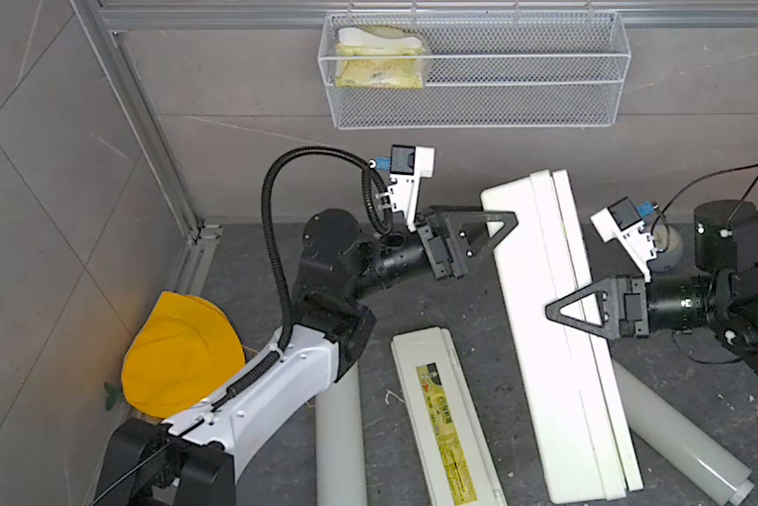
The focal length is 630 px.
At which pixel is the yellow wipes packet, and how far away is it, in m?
(367, 58), 0.886 m
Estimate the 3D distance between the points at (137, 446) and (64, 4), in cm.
73.5
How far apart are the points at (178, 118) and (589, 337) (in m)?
0.835
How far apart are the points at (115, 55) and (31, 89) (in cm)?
19.6
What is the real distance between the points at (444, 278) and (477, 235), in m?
0.115
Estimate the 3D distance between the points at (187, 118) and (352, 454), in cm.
64.3
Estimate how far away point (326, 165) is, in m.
0.675
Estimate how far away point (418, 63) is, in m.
0.891
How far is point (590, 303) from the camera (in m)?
0.644
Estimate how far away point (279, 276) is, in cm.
63.6
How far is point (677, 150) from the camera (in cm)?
116.6
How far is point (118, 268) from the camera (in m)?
0.948
